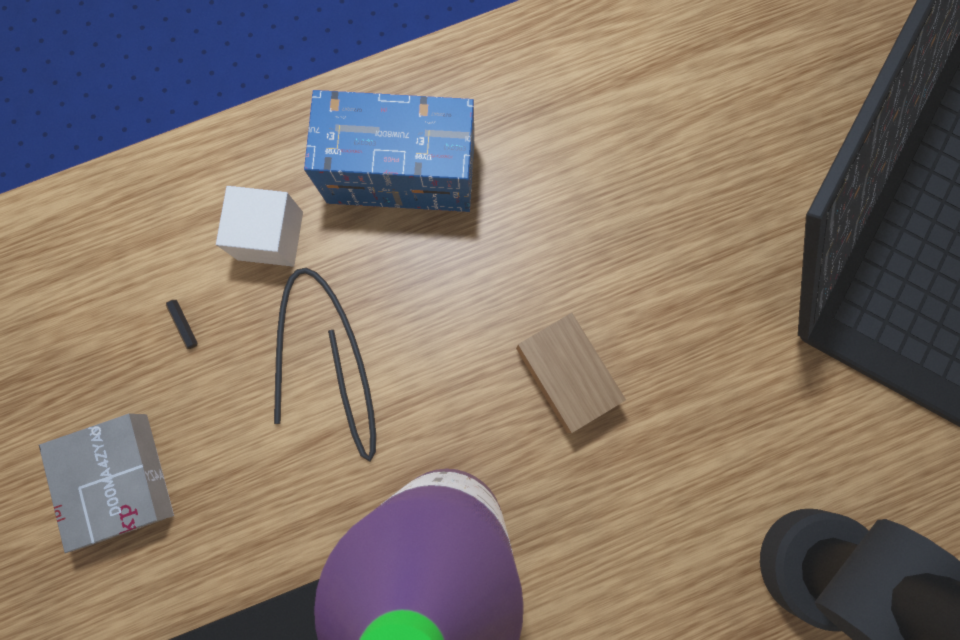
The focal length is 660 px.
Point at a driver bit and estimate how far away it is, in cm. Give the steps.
Position in the image: (181, 324)
Edges: (170, 300), (192, 347)
Size in pixels = sqrt((192 - 170)**2 + (347 - 300)**2) = 52 px
Physical size ~ 4.2 cm
Depth = focal length * physical size / size in pixels = 660 * 4.2 / 52 = 53.3 cm
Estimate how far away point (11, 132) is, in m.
1.538
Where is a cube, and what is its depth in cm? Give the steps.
Position in the image: (260, 226)
Edges: (220, 221), (299, 230)
Size in pixels = sqrt((299 - 220)**2 + (230 - 221)**2) = 80 px
Physical size ~ 5.9 cm
Depth = focal length * physical size / size in pixels = 660 * 5.9 / 80 = 48.7 cm
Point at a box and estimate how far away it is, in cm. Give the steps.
Position in the image: (105, 481)
Edges: (90, 427), (119, 534)
Size in pixels = sqrt((119 - 90)**2 + (534 - 427)**2) = 111 px
Physical size ~ 8.1 cm
Depth = focal length * physical size / size in pixels = 660 * 8.1 / 111 = 48.2 cm
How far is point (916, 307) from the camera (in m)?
0.522
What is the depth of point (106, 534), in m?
0.479
